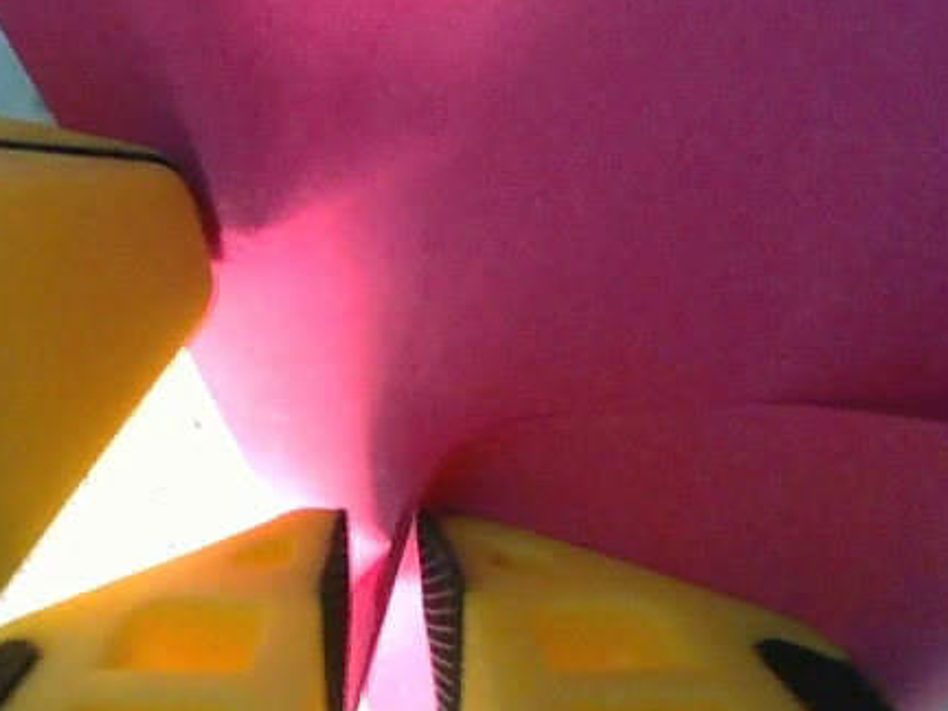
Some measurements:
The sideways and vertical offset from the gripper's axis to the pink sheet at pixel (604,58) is 14 mm to the right and 57 mm up.
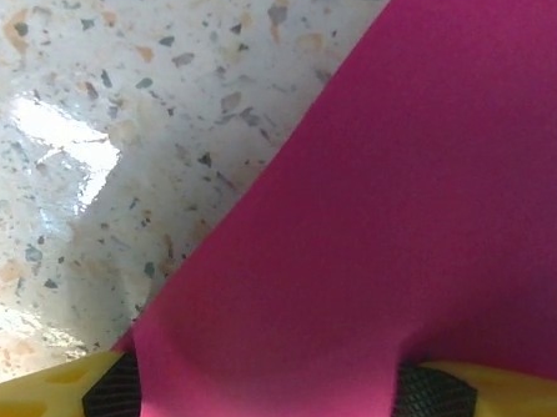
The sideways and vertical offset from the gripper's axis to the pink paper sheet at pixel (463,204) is 28 mm to the right and 38 mm up.
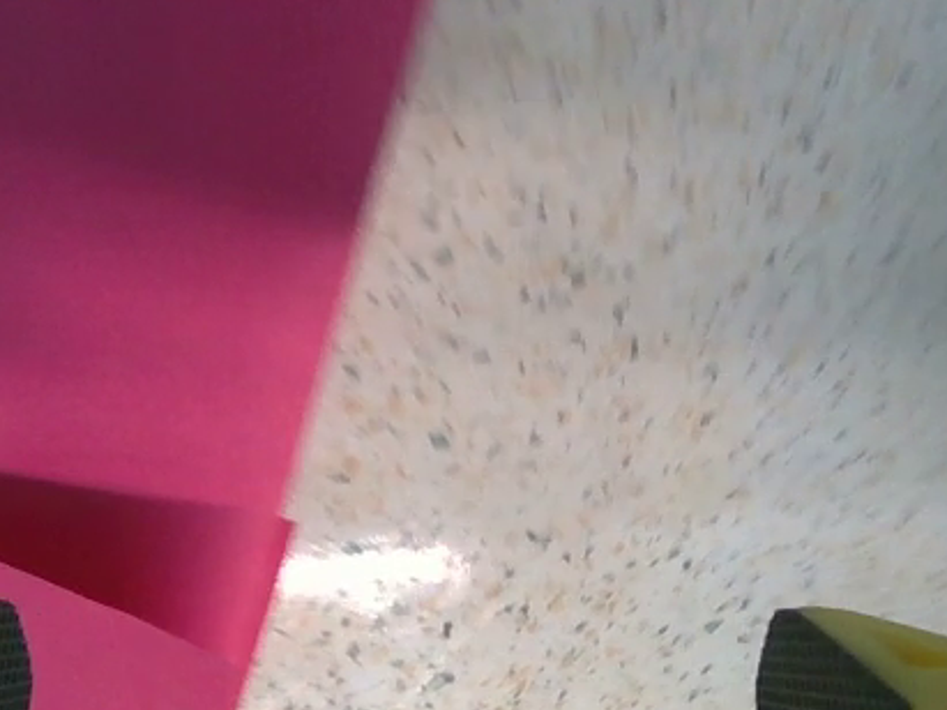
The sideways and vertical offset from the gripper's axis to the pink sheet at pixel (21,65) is 52 mm to the left and 48 mm up.
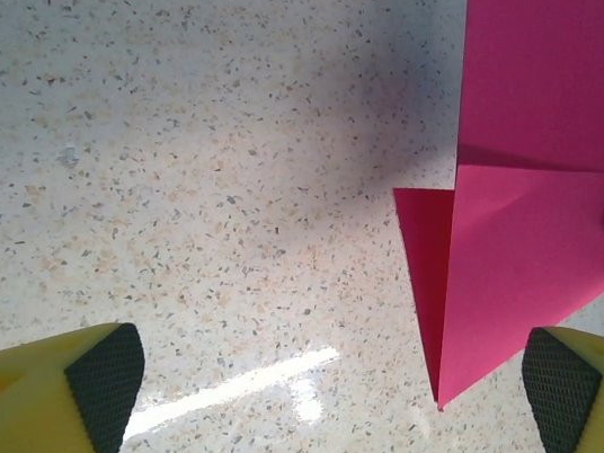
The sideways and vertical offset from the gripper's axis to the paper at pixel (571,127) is 86 mm to the right and 20 mm up.
